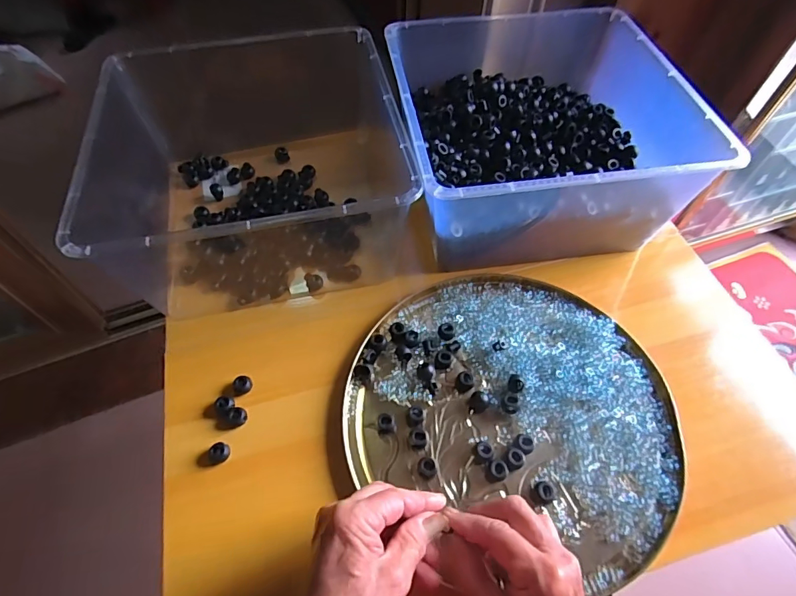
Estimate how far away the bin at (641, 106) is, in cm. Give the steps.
Opposite edges: (412, 146), (746, 148)
Actual size ≈ 39.6 cm
Apparent size = √((746 − 412)² + (148 − 146)²) = 334 px
Focal length ≈ 450 px
Distance from the camera = focal length × actual size / apparent size = 450 × 39.6 / 334 = 53.4 cm
